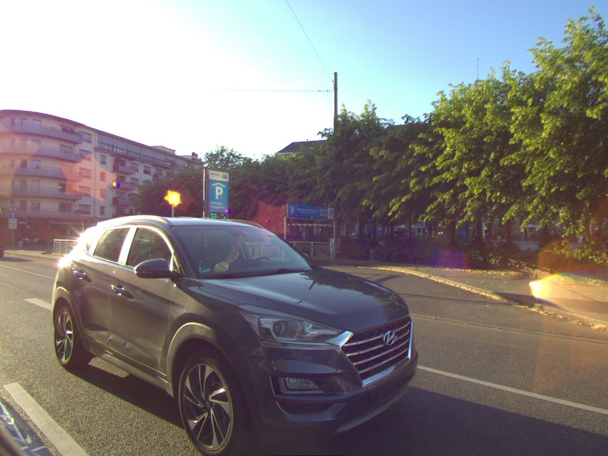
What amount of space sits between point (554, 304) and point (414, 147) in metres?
10.5

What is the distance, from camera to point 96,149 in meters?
62.3

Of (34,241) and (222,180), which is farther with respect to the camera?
(34,241)

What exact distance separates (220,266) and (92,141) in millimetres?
67811

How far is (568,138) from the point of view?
1179 centimetres

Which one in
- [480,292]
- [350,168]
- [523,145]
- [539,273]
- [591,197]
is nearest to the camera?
[480,292]

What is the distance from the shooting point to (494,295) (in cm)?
962

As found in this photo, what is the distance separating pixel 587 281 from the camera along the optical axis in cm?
1147

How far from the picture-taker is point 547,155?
457 inches

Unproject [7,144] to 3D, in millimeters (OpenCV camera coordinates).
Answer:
(-41623, -11305, 53637)

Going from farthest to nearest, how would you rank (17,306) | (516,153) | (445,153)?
(445,153) → (516,153) → (17,306)

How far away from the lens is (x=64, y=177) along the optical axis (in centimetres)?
5576

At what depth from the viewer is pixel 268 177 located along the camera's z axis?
28.8 metres

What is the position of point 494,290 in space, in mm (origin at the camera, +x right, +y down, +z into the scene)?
(5115, 1615, 10092)

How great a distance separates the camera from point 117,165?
6603cm

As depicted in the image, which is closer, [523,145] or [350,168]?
[523,145]

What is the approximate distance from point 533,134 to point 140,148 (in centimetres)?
7158

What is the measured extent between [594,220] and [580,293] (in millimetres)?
3255

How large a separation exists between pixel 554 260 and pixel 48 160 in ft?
206

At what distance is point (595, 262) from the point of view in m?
11.7

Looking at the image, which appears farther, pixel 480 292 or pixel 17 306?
pixel 480 292

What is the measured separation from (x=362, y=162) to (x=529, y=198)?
30.5ft

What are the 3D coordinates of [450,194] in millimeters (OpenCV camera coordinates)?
(5896, -1291, 15144)
